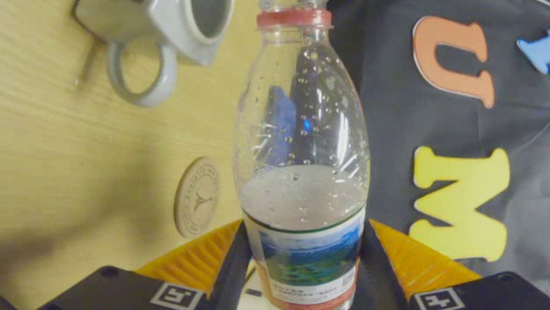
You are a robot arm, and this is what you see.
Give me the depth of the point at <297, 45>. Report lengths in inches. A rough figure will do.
approximately 4 inches

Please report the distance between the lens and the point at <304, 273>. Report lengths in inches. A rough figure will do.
approximately 5 inches

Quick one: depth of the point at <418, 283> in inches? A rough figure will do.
approximately 3 inches

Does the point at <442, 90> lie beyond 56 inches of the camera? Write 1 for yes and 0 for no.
0

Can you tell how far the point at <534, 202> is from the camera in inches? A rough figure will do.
approximately 22 inches

